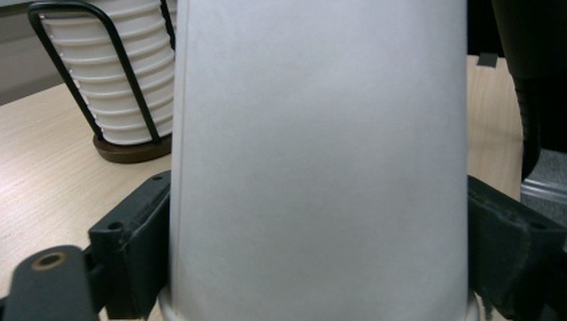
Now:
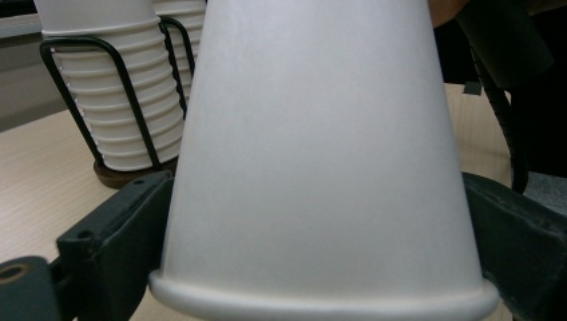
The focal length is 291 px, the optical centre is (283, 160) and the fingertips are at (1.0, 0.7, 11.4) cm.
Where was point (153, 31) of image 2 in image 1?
out of view
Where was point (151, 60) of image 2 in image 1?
[147, 28]
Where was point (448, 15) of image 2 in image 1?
out of view
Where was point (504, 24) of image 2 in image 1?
out of view
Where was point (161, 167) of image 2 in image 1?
[160, 141]
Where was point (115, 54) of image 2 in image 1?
[107, 20]
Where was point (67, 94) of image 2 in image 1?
[60, 64]
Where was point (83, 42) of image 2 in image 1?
[72, 7]
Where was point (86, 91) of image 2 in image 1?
[79, 61]
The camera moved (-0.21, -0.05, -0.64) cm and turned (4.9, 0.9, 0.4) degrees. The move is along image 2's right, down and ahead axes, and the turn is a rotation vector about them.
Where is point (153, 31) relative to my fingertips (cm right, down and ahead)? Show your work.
Same point in image 1: out of view, so can't triangulate
Depth by eye ≈ 23.7 cm
Right of the camera = (x - centre x) · depth / focal length = (153 - 283) · 23.7 / 291 = -10.6 cm
Down from the camera = (y - centre y) · depth / focal length = (31 - 160) · 23.7 / 291 = -10.5 cm
Offset = (right, down, depth) - fingertips = (-10.6, -10.5, 23.7) - (1.0, 0.7, 11.4) = (-11.6, -11.2, 12.3) cm
Would the fingertips close on that exact spot? no
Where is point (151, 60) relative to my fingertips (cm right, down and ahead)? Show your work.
Same point in image 1: (147, 28)
Lens distortion: small
With the camera's turn undone = (147, 28) rotated by (-4.9, -0.9, -0.4) degrees = (145, 57)
Disparity in x = 145 - 151 = -6 px, too small to triangulate
Depth by eye ≈ 23.8 cm
Right of the camera = (x - centre x) · depth / focal length = (151 - 283) · 23.8 / 291 = -10.8 cm
Down from the camera = (y - centre y) · depth / focal length = (60 - 160) · 23.8 / 291 = -8.2 cm
Offset = (right, down, depth) - fingertips = (-10.8, -8.2, 23.8) - (1.0, 0.7, 11.4) = (-11.8, -8.9, 12.4) cm
Would the fingertips close on that exact spot? no
